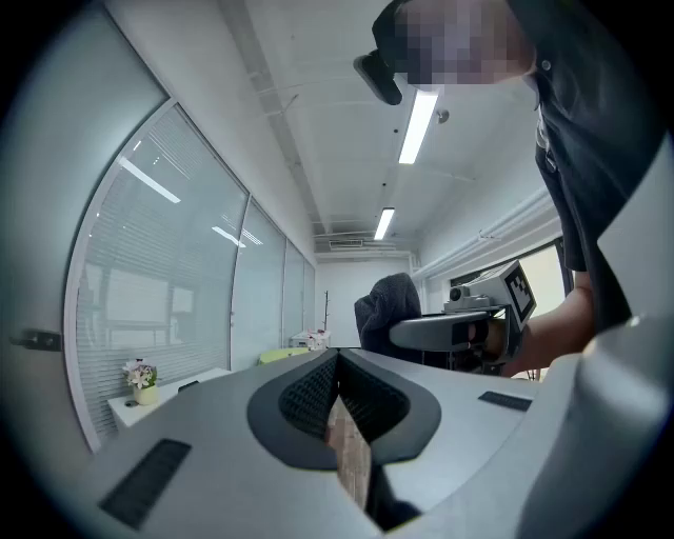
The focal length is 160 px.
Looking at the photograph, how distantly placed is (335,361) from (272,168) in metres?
2.418

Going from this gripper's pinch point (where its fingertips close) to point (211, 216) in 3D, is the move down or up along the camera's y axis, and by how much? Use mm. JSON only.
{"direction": "up", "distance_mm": 458}

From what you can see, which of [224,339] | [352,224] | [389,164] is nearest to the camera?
[224,339]

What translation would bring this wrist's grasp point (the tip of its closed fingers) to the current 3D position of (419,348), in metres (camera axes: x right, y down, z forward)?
(0.060, 0.011, 0.006)

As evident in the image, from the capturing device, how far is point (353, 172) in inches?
95.64

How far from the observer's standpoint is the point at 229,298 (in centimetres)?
115.0

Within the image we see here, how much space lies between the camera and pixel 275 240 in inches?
80.34

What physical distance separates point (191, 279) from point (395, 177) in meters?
3.018

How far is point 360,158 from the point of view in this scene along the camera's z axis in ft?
7.090

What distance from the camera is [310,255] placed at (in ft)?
12.287

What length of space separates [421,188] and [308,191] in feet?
7.130

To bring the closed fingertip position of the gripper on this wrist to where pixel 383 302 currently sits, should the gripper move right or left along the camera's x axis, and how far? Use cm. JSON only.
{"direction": "right", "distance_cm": 3.2}

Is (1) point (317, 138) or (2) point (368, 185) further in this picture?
(2) point (368, 185)

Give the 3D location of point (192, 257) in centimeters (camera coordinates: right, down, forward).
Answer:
(-93.3, -8.8, 81.2)

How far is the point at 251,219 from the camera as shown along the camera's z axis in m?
1.486

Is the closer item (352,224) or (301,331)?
(301,331)

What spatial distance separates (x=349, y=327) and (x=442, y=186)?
3754mm

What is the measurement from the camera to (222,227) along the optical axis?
3.579 ft

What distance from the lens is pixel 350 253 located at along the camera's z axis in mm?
4235

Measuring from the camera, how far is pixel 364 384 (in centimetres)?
7.6

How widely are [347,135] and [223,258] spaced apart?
216.1 cm

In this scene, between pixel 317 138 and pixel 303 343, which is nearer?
pixel 317 138

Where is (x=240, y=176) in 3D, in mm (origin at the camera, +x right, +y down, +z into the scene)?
(-913, -895, 1235)

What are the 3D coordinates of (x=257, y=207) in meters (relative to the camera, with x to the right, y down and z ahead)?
(-0.891, -0.704, 1.596)

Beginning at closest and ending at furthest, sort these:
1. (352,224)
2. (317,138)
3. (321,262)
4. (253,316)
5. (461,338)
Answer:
(461,338)
(253,316)
(317,138)
(352,224)
(321,262)

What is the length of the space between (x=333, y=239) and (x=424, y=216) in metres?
2.370

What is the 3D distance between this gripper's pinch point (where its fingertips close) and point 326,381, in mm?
31
